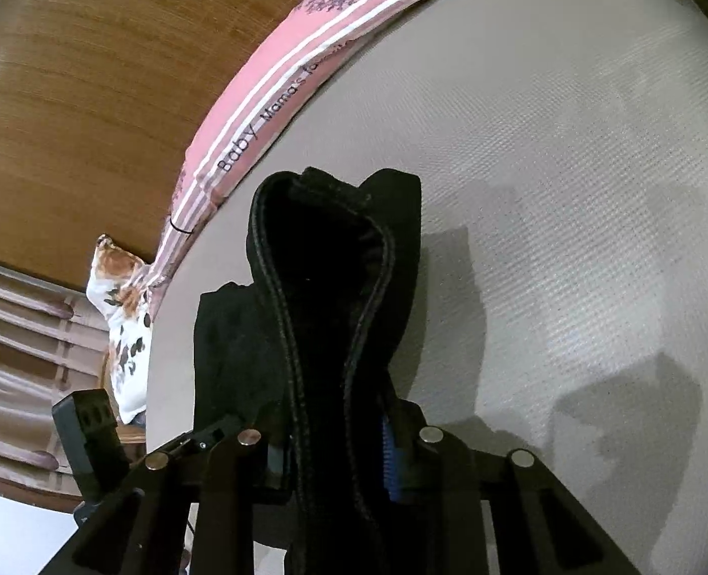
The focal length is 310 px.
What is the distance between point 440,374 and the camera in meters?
0.15

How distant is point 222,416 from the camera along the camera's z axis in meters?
0.22

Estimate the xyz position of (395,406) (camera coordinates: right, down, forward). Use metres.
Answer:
(0.013, 0.036, 0.090)

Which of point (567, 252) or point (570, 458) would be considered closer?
point (570, 458)

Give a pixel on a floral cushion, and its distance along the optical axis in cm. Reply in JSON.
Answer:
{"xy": [127, 319], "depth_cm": 86.6}

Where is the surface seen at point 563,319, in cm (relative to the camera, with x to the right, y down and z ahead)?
(9.2, 1.3, 11.4)

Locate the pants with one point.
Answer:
[328, 269]

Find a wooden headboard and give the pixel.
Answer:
[77,83]

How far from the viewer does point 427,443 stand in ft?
0.24

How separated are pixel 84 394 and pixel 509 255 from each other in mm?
326

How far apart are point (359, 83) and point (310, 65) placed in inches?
3.18

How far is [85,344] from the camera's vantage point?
0.91 metres

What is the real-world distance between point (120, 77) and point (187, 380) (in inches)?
23.97

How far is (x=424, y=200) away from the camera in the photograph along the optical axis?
192mm

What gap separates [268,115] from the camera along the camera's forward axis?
0.37 meters

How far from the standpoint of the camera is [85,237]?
721 millimetres

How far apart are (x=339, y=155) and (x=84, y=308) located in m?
1.29

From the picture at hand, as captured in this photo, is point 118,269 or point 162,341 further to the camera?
point 118,269

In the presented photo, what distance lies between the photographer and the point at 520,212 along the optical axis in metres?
0.14
